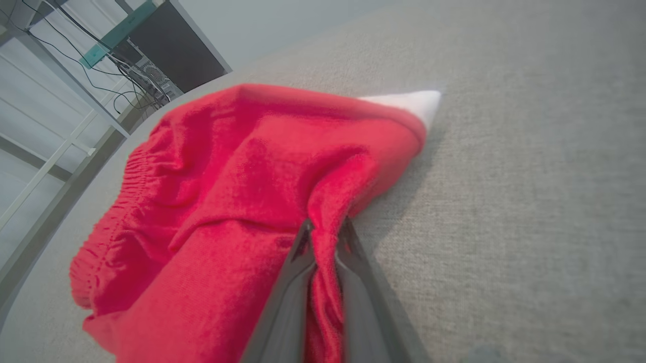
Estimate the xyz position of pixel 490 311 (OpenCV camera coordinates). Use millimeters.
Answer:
(57, 45, 83)

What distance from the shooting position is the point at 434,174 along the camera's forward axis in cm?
12.2

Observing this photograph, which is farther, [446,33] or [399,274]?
[446,33]

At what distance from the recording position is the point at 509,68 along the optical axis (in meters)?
0.142

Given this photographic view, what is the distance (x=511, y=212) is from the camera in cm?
9.7

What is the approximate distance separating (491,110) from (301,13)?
0.536 m

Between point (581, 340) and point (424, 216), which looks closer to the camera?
point (581, 340)

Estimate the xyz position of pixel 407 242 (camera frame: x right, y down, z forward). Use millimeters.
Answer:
(37, 27, 109)

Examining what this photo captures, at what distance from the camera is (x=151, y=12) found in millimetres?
897

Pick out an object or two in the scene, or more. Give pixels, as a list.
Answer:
- red garment (241, 201)

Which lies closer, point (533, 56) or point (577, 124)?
point (577, 124)

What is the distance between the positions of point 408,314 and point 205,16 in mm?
750

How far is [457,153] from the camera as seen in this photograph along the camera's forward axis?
4.84 inches

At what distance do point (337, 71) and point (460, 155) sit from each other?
162 mm

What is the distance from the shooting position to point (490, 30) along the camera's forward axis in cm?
17.2

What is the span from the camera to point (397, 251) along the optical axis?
4.27 inches

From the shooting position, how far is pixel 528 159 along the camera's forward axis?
0.105m

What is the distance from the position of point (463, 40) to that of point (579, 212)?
14.7 cm
